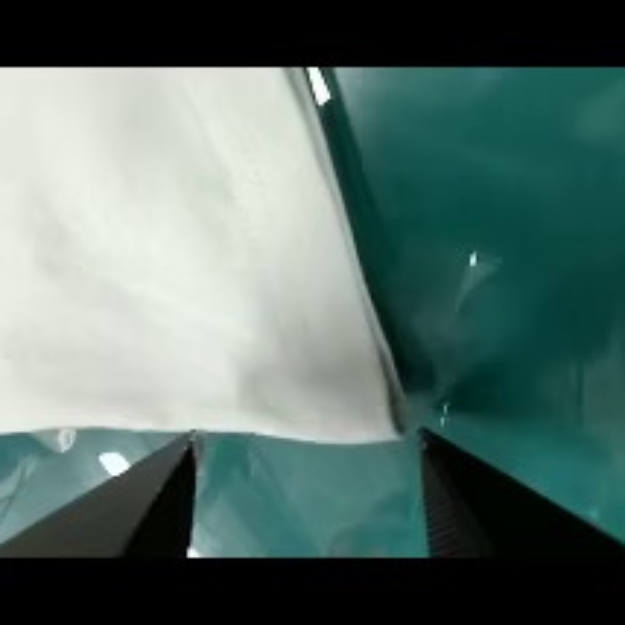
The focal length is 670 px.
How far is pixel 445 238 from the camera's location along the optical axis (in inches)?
6.24

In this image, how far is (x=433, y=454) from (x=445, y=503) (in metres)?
0.012

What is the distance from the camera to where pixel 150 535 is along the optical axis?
0.416 feet

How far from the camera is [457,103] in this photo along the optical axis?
14.4 cm

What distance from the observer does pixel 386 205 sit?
0.158m

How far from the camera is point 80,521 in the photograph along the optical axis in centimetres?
11.2

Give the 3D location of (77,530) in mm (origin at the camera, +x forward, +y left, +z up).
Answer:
(109, 39, -37)

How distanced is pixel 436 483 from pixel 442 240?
0.056m

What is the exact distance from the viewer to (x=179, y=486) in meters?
0.145

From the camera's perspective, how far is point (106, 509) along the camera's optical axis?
0.117 m

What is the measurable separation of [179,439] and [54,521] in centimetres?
4.7

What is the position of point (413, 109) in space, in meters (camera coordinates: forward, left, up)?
(0.146, -0.021, 0.043)

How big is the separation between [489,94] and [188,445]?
10.0cm

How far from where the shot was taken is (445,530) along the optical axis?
0.470 ft

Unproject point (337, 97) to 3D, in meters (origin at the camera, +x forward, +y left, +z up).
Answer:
(0.149, -0.005, 0.046)

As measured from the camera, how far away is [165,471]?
137mm
